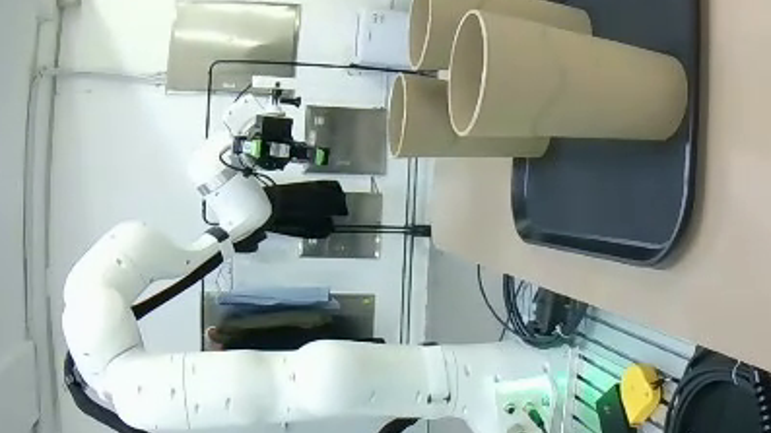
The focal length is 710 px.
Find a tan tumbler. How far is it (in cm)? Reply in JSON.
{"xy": [523, 80], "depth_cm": 43.1}
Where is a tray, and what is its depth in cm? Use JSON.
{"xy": [614, 200], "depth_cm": 58.1}
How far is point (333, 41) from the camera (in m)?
4.051
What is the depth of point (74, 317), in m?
0.902
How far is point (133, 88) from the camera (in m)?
3.734
